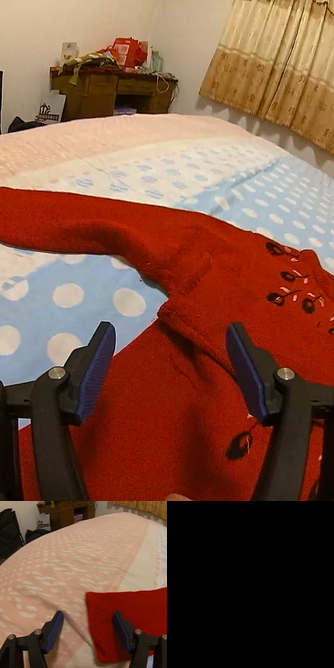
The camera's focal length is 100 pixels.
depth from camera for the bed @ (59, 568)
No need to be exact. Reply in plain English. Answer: It's about 0.16 m away.
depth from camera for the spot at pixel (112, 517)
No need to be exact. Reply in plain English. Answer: It's about 0.51 m away.
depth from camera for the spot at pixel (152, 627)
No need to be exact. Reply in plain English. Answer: It's about 0.09 m away.
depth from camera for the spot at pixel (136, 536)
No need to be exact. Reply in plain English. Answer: It's about 0.29 m away.
